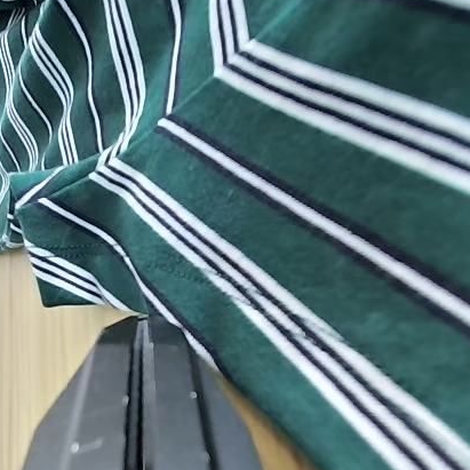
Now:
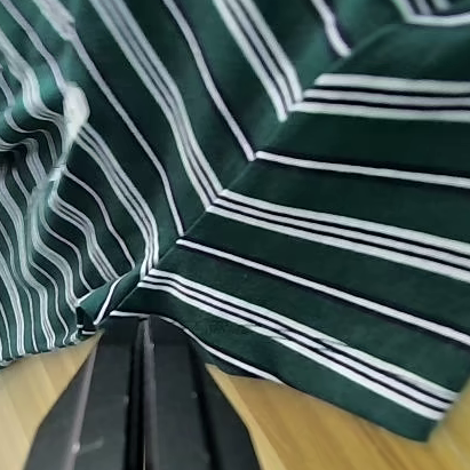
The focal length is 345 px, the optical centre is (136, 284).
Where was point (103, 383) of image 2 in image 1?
on the gripper
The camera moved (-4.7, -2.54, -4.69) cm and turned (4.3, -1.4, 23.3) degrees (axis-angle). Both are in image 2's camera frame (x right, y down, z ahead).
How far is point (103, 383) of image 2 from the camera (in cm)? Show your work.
Same point in image 1: it moves with the camera, so can't triangulate
Depth ≈ 6.6 cm
